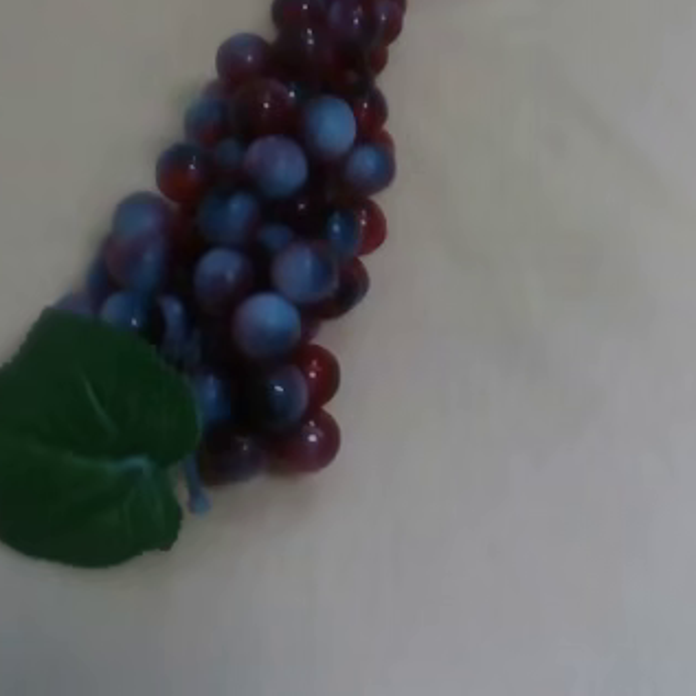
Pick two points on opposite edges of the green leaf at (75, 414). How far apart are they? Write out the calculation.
Real size ≈ 7.0 cm
Endpoints: (42, 315), (124, 560)
Apparent size = √((124 - 42)² + (560 - 315)²) = 258 px
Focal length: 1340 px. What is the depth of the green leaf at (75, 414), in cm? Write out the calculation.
Depth = focal length × real size / apparent size = 1340 × 7.0 / 258 = 36.4 cm
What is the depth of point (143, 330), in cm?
36.7
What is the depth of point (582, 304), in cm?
41.0
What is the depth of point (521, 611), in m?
0.358
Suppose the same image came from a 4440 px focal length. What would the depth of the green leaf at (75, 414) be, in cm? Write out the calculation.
Depth = focal length × real size / apparent size = 4440 × 7.0 / 258 = 120.5 cm
